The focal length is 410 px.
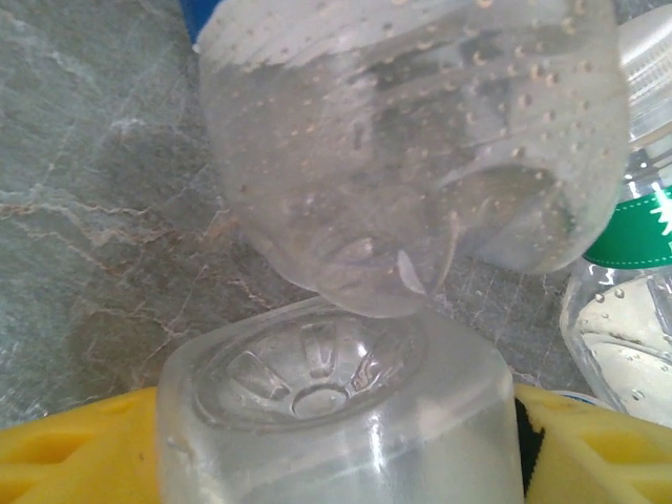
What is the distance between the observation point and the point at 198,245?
0.311 ft

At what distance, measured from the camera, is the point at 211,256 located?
96 millimetres

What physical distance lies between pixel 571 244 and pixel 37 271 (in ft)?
0.322

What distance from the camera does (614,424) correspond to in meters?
0.067

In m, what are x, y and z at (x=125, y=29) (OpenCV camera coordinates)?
(-0.042, -0.045, 0.083)

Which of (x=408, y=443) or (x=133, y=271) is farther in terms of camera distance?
(x=133, y=271)

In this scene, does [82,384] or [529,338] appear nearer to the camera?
[82,384]

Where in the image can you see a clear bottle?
(326,394)

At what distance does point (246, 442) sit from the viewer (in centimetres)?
6.8

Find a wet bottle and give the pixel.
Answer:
(410, 158)

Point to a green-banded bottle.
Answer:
(620, 315)

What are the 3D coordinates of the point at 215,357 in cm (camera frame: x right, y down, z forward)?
(-2.6, 2.4, 9.3)

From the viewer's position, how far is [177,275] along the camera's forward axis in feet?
0.310

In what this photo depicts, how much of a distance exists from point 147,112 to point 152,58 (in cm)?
1.1

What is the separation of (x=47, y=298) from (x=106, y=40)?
55mm

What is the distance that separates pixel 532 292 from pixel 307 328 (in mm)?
76

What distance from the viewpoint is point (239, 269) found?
9.9 cm

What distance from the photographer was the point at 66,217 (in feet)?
0.280

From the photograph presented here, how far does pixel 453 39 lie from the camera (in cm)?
4.7

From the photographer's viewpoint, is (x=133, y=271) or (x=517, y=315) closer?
(x=133, y=271)
